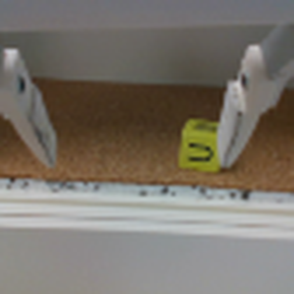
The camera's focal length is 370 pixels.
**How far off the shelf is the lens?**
around 6.9 in

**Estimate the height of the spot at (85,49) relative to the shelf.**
around 1.5 in

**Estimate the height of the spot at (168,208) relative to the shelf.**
around 0.0 in

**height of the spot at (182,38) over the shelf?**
around 2.3 in

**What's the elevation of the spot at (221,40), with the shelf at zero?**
around 2.3 in

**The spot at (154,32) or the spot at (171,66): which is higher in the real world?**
the spot at (154,32)

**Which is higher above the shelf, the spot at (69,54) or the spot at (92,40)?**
the spot at (92,40)

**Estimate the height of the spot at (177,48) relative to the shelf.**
around 1.7 in

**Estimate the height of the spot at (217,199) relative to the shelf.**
around 0.0 in

